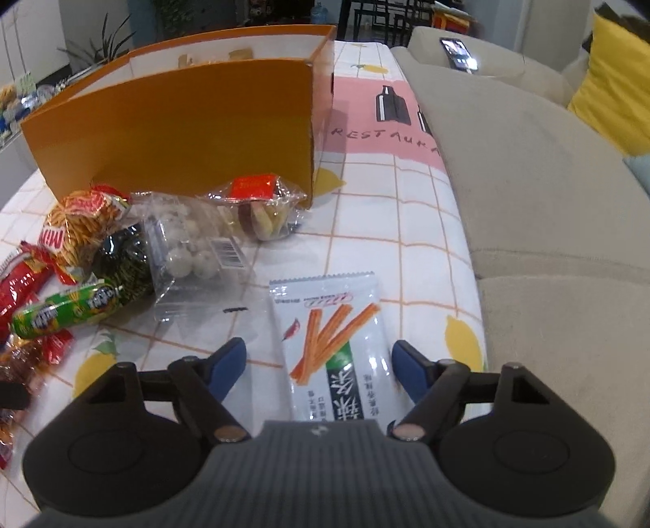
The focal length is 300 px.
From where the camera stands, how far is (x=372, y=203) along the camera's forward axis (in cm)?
23.4

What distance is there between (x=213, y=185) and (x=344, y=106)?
0.242m

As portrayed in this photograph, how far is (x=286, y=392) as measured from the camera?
146mm

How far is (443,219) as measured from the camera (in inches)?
9.07

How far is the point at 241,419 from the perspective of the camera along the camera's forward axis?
136mm

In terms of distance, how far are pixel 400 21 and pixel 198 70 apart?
3.973 meters

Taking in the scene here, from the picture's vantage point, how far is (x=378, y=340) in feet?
0.500

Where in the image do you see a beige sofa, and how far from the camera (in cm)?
(547, 203), 26.6 cm

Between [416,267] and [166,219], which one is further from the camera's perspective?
[416,267]

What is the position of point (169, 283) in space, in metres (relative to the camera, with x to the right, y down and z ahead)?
(-0.082, 0.005, 0.150)

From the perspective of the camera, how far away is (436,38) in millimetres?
660

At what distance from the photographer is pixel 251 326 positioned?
0.552 feet

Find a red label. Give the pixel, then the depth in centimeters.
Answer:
[253,187], 17.6 centimeters

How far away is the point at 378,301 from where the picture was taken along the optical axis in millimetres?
170

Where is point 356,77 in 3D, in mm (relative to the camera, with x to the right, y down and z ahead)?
(62, -348, 456)

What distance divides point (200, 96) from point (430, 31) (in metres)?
0.936

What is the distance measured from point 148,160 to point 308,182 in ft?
0.413

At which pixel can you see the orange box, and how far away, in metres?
(174, 130), 0.174 metres

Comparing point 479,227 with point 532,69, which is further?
point 532,69
